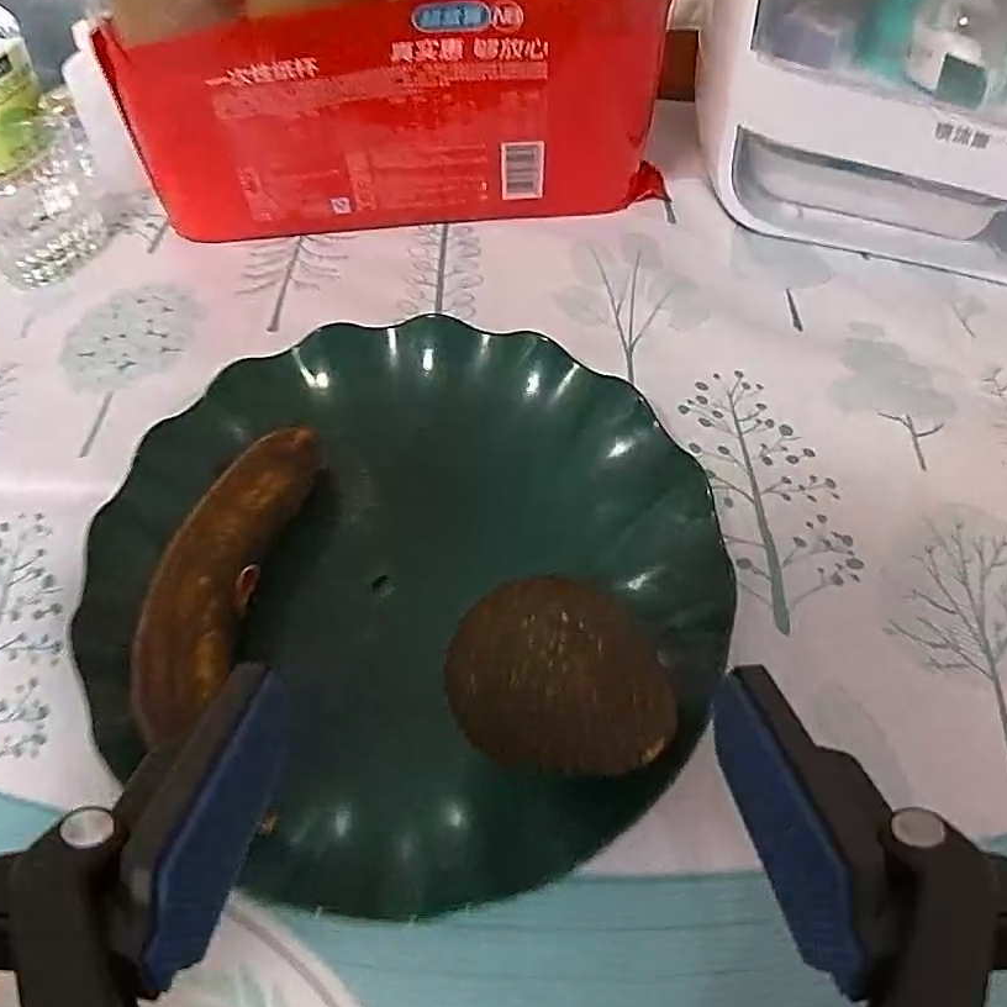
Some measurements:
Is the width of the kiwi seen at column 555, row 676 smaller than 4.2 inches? yes
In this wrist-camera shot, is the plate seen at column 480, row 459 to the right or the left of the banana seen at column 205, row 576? right
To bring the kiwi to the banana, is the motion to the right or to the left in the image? left
